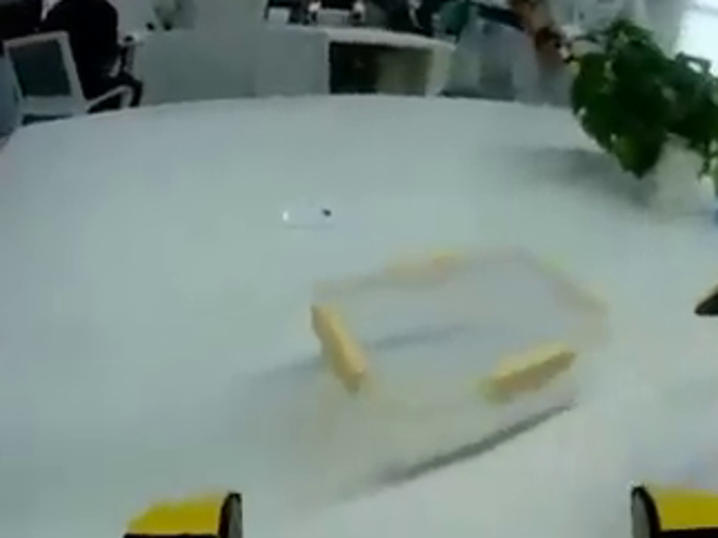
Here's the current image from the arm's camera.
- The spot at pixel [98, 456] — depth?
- 23.9 centimeters
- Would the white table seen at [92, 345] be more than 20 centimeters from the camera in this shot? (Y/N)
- Y
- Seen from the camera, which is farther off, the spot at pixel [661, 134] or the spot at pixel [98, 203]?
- The spot at pixel [661, 134]
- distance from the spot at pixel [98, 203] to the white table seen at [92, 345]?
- 26.4 centimeters
